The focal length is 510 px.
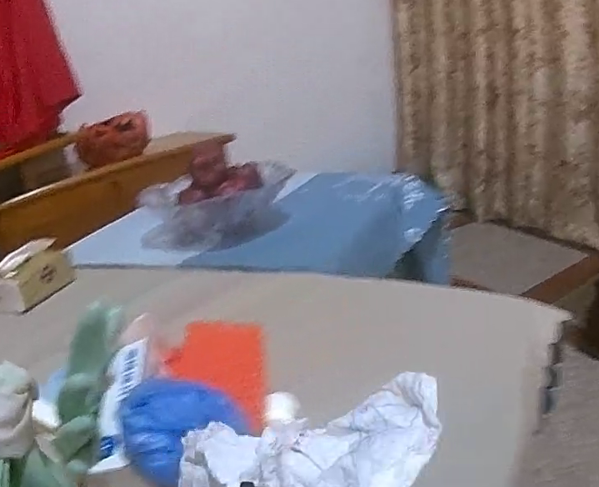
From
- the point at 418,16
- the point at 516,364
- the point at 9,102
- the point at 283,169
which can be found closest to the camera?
the point at 516,364

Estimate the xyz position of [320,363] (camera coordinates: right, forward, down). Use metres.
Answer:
(0.019, 0.465, 0.110)

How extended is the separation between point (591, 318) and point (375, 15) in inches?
75.38

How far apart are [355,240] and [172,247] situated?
30.2 centimetres

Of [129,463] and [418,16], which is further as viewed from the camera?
[418,16]

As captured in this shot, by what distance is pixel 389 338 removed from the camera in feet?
1.614

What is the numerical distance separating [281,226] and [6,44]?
3.502 ft

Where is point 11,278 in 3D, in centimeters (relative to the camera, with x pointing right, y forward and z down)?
(-42.5, 67.4, 3.2)

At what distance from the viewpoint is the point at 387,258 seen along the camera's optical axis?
94.1 centimetres

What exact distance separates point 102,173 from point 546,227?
6.042ft

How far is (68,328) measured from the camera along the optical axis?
0.609 metres

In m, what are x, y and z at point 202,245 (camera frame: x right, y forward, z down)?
(-0.156, 0.824, 0.001)

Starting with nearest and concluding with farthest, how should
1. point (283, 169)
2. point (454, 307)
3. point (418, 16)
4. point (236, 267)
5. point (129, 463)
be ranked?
point (129, 463) → point (454, 307) → point (236, 267) → point (283, 169) → point (418, 16)

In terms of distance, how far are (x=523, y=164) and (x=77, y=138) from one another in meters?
1.828

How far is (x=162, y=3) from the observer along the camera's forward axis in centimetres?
183.0

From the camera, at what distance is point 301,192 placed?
1073 mm

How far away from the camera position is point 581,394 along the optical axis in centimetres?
109.3

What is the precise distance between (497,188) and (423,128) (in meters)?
0.520

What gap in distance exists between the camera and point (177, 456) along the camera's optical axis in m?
0.265

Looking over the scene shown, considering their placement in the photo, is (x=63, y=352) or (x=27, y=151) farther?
(x=27, y=151)

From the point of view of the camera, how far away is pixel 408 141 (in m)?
2.698

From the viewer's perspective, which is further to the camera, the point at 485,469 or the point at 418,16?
the point at 418,16

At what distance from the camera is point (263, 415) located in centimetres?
34.6
